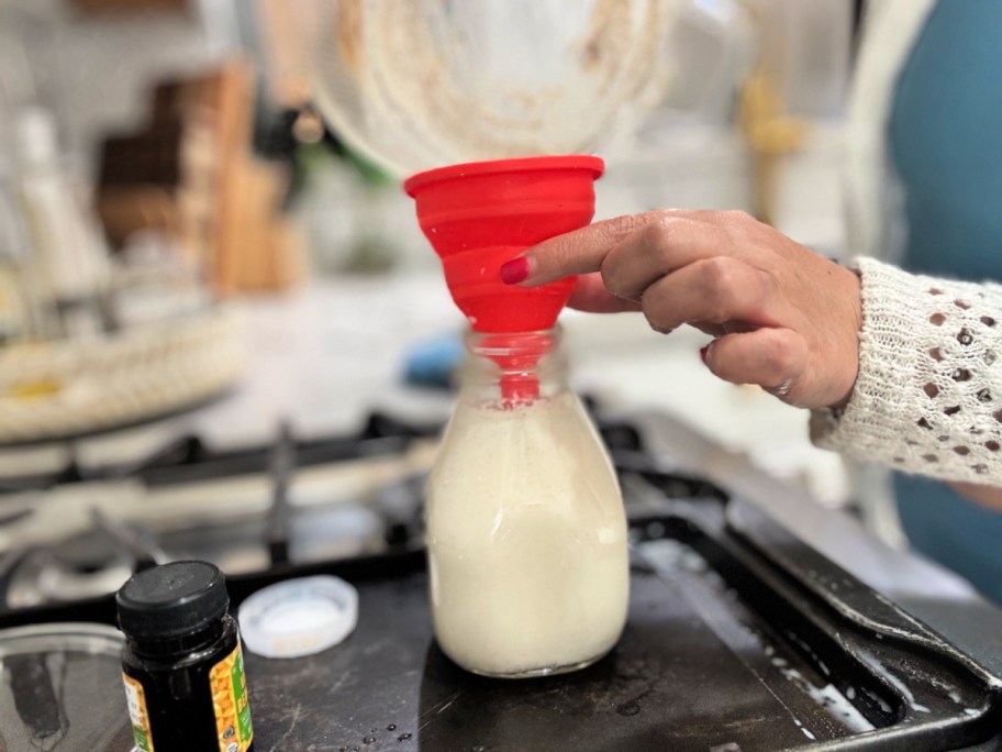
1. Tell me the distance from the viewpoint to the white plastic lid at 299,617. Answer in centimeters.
Roughly 49cm from the viewpoint.
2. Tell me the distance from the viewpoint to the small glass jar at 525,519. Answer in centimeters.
Roughly 42cm from the viewpoint.
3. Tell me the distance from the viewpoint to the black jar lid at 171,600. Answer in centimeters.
Roughly 36cm from the viewpoint.
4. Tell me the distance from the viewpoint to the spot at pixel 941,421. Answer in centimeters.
Roughly 41cm from the viewpoint.
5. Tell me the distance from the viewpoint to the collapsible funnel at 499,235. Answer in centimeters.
Roughly 39cm from the viewpoint.
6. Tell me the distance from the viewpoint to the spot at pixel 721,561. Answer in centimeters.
Roughly 52cm from the viewpoint.
